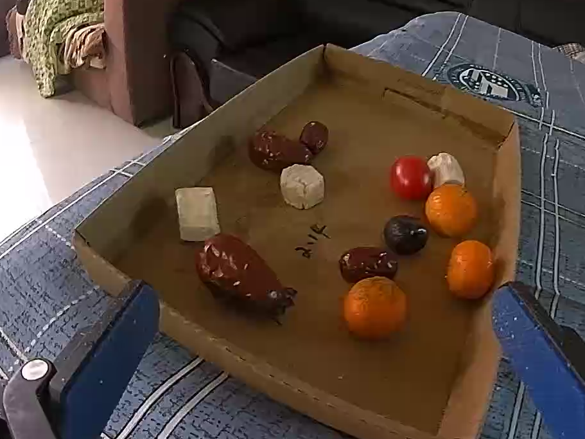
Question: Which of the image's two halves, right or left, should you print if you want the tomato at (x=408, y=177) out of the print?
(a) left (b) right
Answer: a

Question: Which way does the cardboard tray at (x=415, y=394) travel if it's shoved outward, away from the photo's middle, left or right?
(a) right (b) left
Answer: a

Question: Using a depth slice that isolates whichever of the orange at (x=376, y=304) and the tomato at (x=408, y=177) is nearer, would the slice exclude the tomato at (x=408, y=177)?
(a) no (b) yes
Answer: b

